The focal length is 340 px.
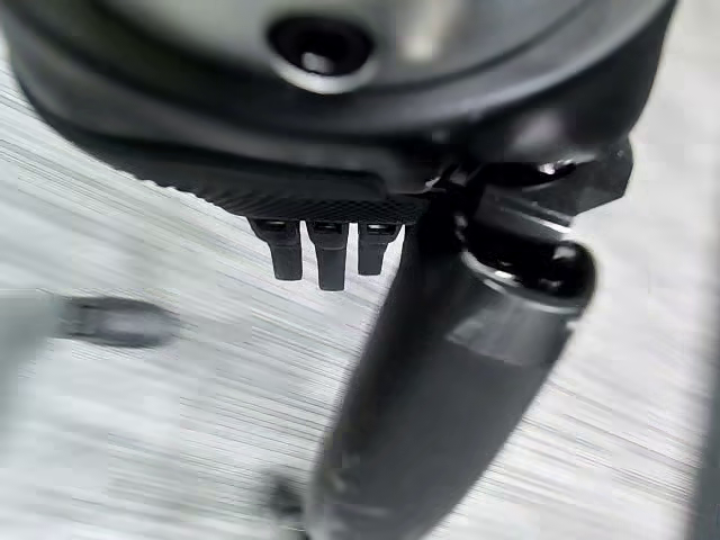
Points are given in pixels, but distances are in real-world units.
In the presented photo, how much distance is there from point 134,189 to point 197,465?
0.400 meters

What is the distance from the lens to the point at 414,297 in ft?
0.234

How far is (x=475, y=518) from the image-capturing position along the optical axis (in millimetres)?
612

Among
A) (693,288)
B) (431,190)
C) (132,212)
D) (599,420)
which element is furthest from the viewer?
(693,288)

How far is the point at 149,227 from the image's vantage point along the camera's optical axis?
1.602 feet

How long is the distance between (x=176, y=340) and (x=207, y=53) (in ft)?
1.720

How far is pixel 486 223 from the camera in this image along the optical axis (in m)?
0.066

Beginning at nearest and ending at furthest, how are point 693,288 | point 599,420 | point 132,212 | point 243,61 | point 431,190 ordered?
point 243,61 < point 431,190 < point 132,212 < point 599,420 < point 693,288

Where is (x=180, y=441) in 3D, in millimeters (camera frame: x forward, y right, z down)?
(477, -274, 221)

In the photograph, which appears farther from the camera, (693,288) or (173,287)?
(693,288)

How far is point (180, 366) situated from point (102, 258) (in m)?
0.181

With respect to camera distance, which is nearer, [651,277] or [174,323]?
[174,323]

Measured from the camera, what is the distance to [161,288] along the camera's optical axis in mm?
488

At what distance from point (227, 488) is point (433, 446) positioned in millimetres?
536

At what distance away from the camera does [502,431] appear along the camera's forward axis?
0.253ft

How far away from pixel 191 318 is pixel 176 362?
6.4cm

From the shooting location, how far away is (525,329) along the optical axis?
65 millimetres

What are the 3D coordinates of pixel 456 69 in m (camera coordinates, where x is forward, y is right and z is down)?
(0.050, 0.012, -0.031)

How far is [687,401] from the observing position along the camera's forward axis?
0.864 m

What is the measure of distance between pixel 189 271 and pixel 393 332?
0.508 m

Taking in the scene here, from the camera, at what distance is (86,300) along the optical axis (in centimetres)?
42.2

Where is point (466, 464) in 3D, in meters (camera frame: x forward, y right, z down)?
(0.080, 0.021, 0.043)

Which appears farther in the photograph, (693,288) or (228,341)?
(693,288)
